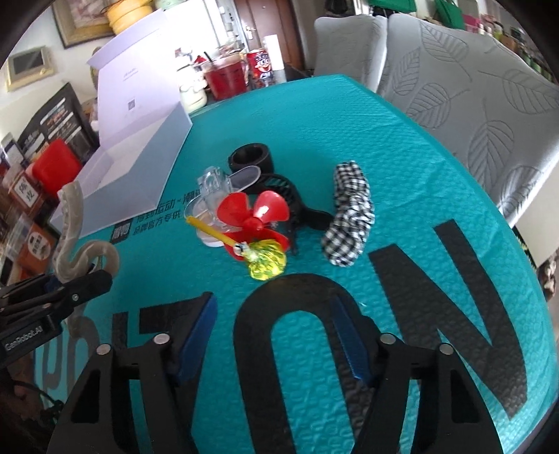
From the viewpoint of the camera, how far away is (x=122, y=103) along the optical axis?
292mm

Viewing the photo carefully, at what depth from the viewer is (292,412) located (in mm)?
91

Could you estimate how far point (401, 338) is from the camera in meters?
0.10

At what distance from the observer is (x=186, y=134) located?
31.2 centimetres

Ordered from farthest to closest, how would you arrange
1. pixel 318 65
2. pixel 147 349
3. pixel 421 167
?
pixel 318 65, pixel 421 167, pixel 147 349

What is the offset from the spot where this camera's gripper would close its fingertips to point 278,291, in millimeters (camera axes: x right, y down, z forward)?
(1, -2, 8)

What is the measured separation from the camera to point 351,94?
0.862 feet

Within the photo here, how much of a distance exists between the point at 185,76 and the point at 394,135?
1.344ft

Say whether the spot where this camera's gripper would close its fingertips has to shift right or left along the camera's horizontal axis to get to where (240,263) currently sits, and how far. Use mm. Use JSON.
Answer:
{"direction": "left", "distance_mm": 26}

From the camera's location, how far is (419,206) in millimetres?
146

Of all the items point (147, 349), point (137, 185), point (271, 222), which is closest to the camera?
point (147, 349)

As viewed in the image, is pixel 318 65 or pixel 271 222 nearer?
pixel 271 222

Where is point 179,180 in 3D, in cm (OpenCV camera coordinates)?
(-11.6, -7.0, 23.8)

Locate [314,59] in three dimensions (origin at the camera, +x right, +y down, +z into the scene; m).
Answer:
(0.621, -2.786, 2.453)

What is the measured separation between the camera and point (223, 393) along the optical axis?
104mm

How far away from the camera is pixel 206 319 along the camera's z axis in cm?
9.2

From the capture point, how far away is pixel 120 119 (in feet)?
0.99

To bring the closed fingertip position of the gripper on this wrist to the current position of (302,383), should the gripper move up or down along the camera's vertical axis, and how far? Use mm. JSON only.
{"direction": "down", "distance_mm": 45}

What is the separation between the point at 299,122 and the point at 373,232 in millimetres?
185

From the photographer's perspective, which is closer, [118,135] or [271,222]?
[271,222]

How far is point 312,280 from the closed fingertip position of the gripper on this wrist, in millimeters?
26

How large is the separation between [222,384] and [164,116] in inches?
16.32

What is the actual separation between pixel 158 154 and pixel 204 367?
0.794ft

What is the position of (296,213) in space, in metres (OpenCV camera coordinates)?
(0.014, -0.016, 0.143)

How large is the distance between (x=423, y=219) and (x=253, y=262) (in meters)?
0.13

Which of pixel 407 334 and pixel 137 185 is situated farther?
pixel 137 185

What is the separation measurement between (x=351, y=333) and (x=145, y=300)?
0.16m
